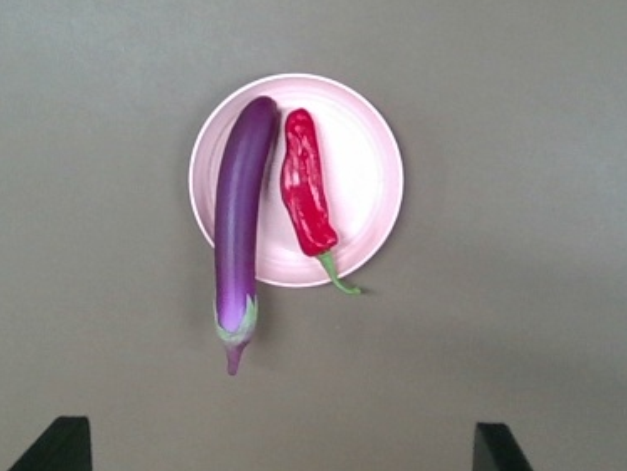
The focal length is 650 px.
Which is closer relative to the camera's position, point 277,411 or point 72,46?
point 72,46

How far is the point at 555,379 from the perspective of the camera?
2.131 ft

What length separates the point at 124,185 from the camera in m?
0.63

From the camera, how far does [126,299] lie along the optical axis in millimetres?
649

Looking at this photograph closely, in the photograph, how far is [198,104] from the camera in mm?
620

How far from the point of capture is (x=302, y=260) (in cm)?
62.8

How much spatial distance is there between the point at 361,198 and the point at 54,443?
49.9 centimetres

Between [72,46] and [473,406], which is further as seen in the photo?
[473,406]

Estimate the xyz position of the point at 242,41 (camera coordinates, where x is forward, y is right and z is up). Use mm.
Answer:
(609, -67, 184)

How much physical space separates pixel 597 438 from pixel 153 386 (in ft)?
1.48

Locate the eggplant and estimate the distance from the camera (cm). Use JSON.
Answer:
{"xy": [238, 208], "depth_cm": 57.4}

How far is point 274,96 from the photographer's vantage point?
1.987ft

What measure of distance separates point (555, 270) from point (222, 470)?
1.284 ft

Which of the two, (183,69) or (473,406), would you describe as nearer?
(183,69)

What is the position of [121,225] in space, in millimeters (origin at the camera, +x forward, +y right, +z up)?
(638, -187, 10)

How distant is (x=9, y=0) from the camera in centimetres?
60.8

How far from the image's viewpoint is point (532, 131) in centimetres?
61.6

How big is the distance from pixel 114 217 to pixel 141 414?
0.20 metres
